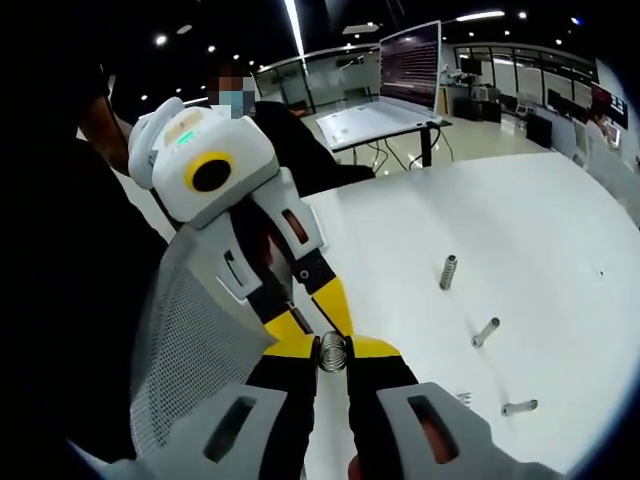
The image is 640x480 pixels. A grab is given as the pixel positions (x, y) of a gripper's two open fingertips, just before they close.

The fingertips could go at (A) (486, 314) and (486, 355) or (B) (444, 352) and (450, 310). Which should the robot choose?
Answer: A

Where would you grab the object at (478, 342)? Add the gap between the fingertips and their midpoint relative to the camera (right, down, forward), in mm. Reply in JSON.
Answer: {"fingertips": [[484, 347], [486, 321]], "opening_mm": 33, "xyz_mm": [174, 99, 170]}

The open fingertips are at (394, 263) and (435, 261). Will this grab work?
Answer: No

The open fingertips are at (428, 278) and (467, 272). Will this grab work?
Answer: Yes

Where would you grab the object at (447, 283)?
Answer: [[443, 265], [453, 284]]

